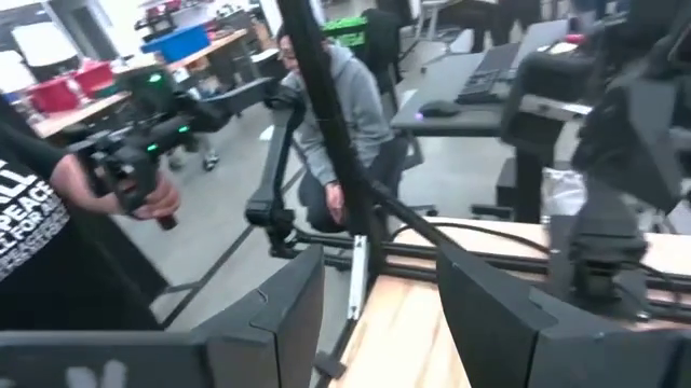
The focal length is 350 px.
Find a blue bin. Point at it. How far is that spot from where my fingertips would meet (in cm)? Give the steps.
Where the fingertips would meet: pixel (380, 255), depth ~ 10.9 cm
Blue bin: pixel (186, 41), depth ~ 310.1 cm
Forward = object depth - fingertip depth = 310.1 - 10.9 = 299.2 cm
Right of the fingertips ~ -144.0 cm
Down from the fingertips ~ -139.7 cm
Total distance = sqrt(forward**2 + right**2 + down**2) = sqrt(299.2**2 + (-144.0)**2 + (-139.7)**2) = 360.2 cm
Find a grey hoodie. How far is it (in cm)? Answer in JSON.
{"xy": [370, 130], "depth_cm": 138.3}
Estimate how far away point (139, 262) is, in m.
1.94
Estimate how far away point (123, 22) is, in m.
3.69
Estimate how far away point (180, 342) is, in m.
0.04
